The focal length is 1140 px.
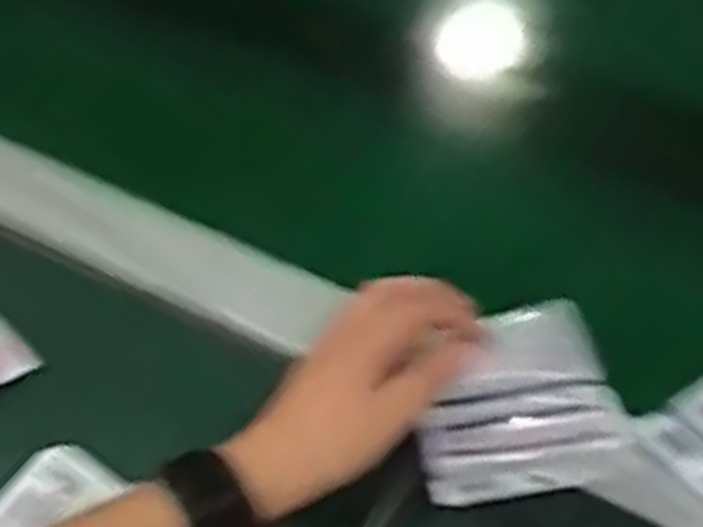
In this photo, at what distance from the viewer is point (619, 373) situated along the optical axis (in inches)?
33.83

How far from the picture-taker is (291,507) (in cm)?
53.7

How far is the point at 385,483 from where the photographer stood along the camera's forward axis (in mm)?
565

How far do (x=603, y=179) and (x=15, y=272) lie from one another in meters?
0.432

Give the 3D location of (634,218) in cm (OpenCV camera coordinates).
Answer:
(20.9, -3.3, 85.2)

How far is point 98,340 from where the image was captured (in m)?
0.743

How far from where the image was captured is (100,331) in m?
0.740

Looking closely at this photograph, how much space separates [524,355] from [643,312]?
0.284 m

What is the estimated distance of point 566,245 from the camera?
87.5 centimetres

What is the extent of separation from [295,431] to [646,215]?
409 millimetres

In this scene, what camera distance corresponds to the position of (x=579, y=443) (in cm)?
56.8

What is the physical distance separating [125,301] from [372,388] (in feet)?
0.815

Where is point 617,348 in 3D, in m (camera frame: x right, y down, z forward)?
(0.200, 0.064, 0.858)

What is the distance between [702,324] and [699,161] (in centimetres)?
11.8

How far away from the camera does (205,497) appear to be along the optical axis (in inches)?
20.57

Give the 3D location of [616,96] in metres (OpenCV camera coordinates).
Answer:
(0.195, -0.122, 0.852)

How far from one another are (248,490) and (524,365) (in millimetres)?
161

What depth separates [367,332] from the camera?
56.2 cm
